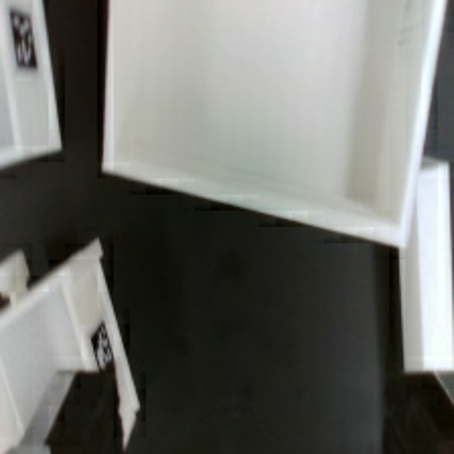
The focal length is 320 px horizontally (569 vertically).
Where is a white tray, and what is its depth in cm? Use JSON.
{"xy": [313, 112], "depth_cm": 14.0}
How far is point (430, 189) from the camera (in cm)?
20.2
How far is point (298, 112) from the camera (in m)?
0.141
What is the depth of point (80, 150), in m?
0.243
